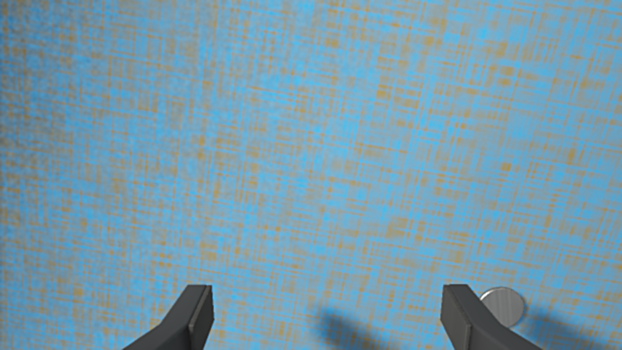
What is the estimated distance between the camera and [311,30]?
0.16 metres

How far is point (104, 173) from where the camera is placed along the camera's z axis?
178mm

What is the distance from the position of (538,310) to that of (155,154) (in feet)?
0.59

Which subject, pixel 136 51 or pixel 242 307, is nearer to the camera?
pixel 136 51

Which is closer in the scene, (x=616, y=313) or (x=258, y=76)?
(x=258, y=76)

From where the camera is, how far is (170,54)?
164mm

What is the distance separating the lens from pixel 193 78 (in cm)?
16.6

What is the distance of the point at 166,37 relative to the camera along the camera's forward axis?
0.16 m

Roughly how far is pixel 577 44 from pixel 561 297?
10.6 cm

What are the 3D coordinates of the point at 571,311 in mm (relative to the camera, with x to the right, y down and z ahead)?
(115, 60, 186)

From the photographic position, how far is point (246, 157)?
174mm

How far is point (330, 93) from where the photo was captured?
166mm

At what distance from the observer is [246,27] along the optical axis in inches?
6.32

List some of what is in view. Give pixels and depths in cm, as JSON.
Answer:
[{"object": "coin", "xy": [503, 304], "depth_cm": 18.4}]

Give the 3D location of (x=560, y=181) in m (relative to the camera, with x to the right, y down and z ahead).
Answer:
(0.101, 0.003, 0.171)

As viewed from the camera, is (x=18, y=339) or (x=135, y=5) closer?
(x=135, y=5)

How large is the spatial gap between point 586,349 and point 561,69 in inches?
4.97

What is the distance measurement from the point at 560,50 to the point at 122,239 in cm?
19.4
